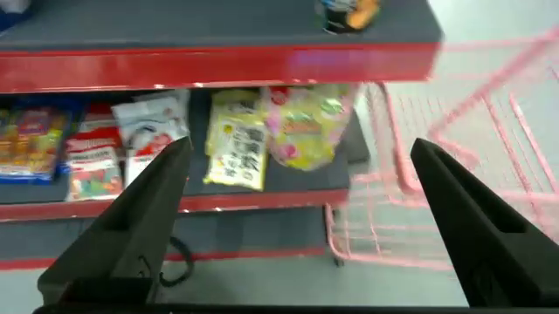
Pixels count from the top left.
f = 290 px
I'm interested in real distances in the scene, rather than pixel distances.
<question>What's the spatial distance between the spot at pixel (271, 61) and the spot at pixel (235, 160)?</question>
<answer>approx. 39.2 centimetres</answer>
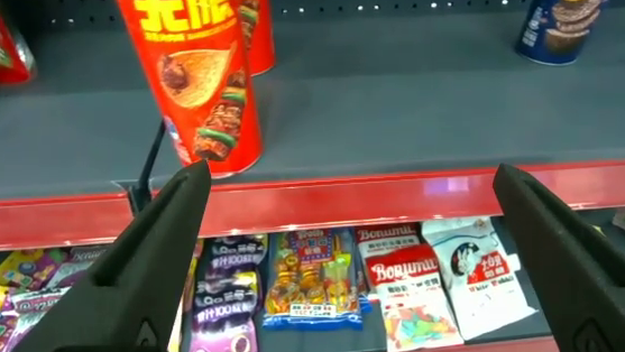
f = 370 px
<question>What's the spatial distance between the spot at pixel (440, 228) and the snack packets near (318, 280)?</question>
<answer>approx. 24.1 centimetres</answer>
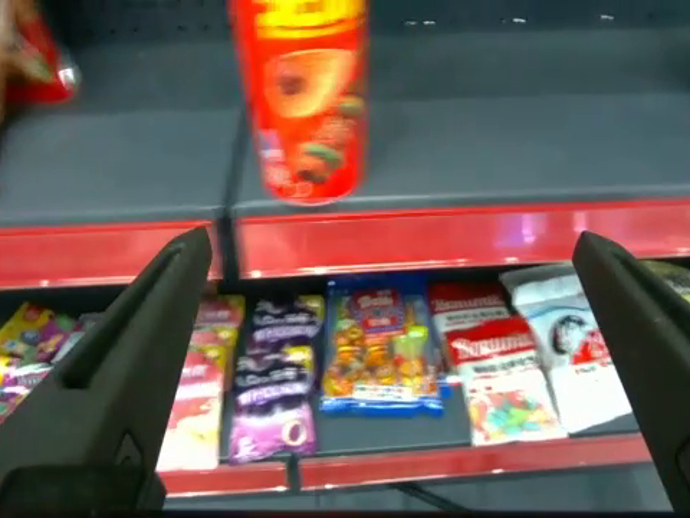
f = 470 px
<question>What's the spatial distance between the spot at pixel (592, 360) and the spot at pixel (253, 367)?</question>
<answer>approx. 46.9 centimetres</answer>
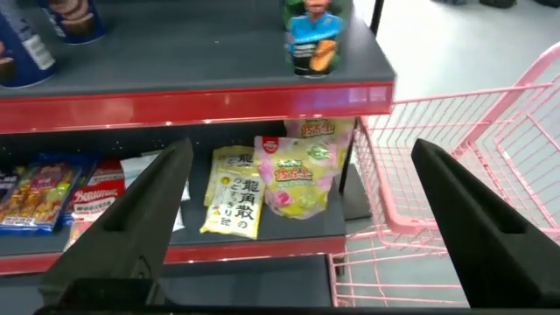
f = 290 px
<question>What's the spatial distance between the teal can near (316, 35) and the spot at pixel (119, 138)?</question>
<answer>approx. 67.9 centimetres</answer>
